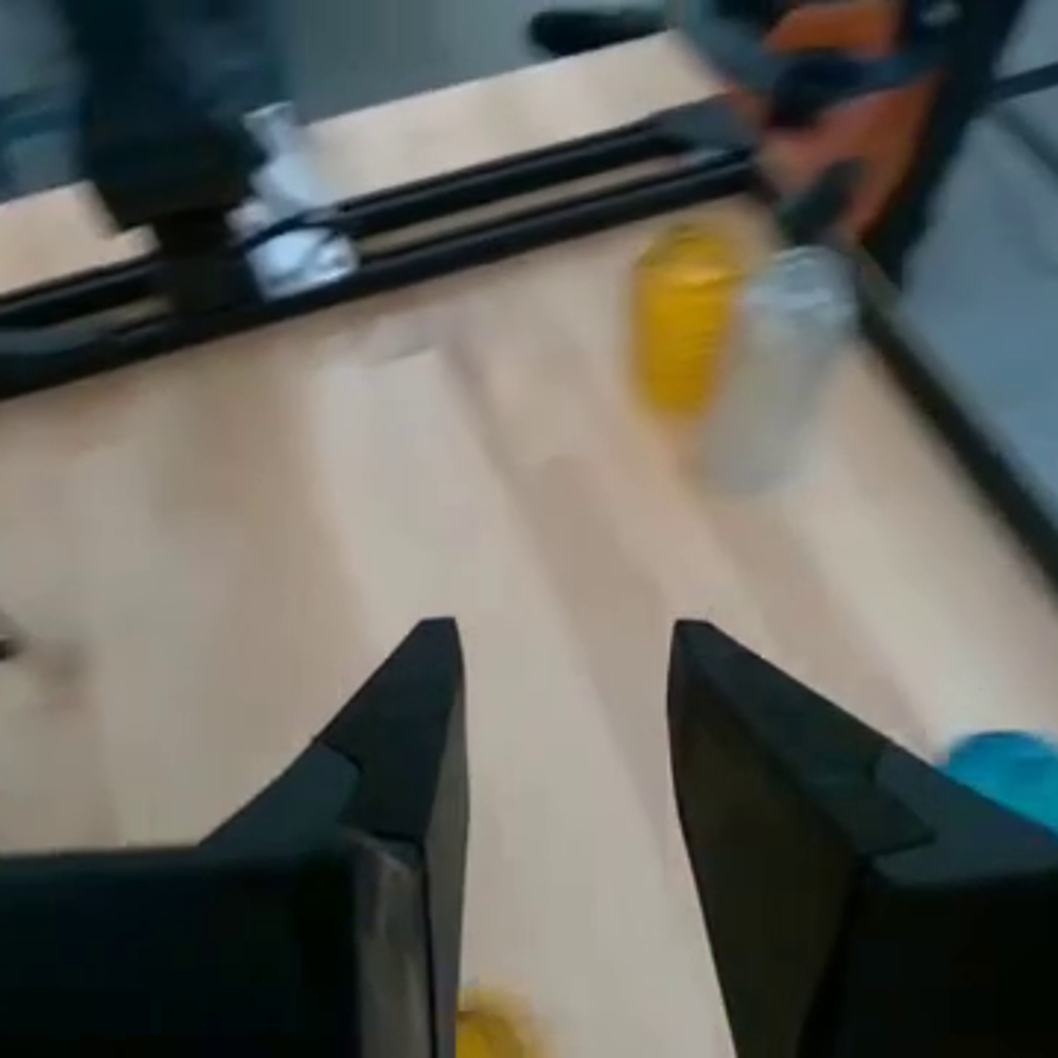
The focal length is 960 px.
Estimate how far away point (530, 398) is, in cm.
57.3
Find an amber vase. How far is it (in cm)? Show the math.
Pixel: (680, 312)
Opposite edges: (653, 412), (700, 224)
Span in the image = sqrt((700 - 653)**2 + (412 - 224)**2) = 194 px
True span ~ 11.0 cm
Distance = focal length * true span / span in the image = 960 * 11.0 / 194 = 54.4 cm
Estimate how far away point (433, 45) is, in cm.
218.5
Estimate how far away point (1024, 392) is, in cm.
158.1
